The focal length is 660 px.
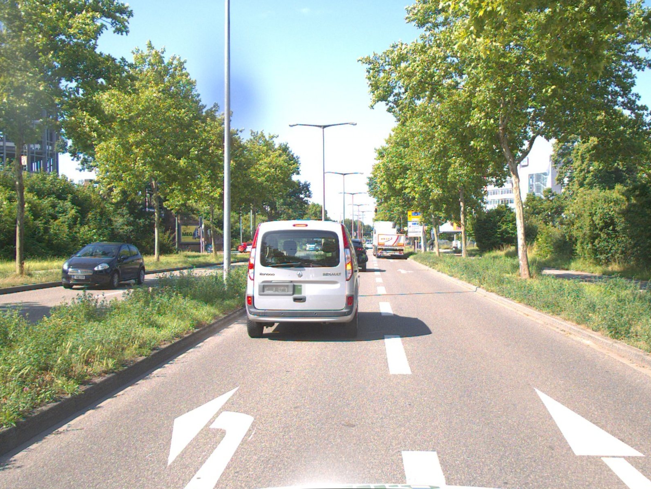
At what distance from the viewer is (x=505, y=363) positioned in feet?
26.6

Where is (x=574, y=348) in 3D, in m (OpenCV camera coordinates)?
(3.51, 1.40, 9.15)

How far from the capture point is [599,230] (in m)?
33.6

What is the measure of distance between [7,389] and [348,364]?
3.88 metres

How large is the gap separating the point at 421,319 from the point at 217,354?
515 cm

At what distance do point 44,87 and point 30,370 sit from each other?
17617mm

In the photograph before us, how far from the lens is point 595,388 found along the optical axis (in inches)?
265

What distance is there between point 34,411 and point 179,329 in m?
4.08

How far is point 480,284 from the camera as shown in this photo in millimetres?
20922

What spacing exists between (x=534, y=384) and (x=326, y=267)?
350 centimetres

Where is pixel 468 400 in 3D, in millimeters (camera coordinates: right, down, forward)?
(1382, 1438, 6314)

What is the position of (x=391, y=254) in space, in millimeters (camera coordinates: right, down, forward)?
(6055, 838, 60217)

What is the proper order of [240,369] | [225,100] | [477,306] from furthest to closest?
1. [225,100]
2. [477,306]
3. [240,369]

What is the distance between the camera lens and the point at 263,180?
67153 millimetres

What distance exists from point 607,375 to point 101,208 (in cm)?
6598

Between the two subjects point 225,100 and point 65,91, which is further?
point 65,91

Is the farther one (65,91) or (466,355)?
(65,91)

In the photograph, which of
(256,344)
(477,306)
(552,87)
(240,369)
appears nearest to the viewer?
(240,369)

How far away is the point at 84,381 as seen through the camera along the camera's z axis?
639 cm

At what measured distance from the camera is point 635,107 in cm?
2276

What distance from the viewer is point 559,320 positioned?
465 inches

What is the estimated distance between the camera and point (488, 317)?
13068mm

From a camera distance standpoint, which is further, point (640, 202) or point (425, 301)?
point (640, 202)
